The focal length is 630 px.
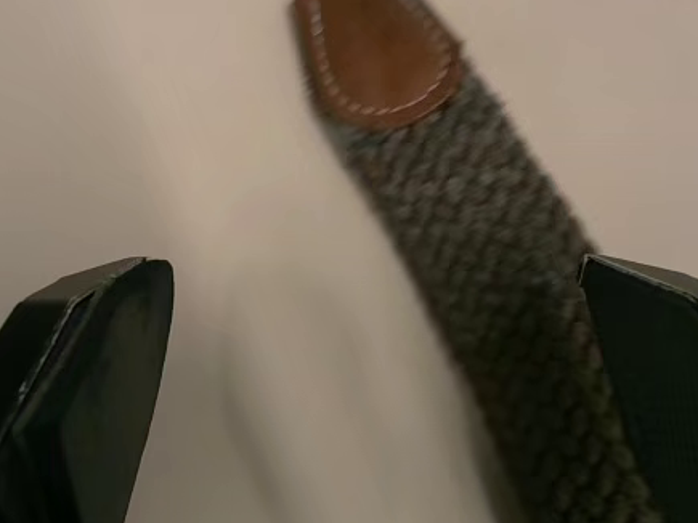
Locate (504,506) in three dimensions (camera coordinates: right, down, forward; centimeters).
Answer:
(2.6, 4.1, 10.6)

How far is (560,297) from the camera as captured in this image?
0.11m

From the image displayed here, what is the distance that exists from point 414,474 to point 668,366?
0.162 ft

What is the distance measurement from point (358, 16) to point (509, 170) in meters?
0.05

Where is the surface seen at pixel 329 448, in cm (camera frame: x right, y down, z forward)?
(-0.3, 3.3, 11.3)

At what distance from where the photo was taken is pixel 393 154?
0.12m

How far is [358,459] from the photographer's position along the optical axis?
4.39 inches

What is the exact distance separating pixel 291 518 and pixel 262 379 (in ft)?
0.08

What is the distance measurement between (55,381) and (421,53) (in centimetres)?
9.8

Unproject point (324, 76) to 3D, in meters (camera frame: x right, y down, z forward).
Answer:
(-0.005, -0.039, 0.132)

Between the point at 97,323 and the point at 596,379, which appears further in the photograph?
the point at 596,379

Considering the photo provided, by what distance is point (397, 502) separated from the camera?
0.356 ft

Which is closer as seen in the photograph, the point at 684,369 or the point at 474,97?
the point at 684,369

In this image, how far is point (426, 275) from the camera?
11.6 centimetres

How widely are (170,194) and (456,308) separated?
2.53 inches

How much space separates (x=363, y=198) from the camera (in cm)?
13.0

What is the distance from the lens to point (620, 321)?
8.9 centimetres

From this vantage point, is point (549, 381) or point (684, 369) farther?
point (549, 381)

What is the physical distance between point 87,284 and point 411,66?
0.08 m

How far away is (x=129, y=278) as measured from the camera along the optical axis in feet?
0.27

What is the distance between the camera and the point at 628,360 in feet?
0.28
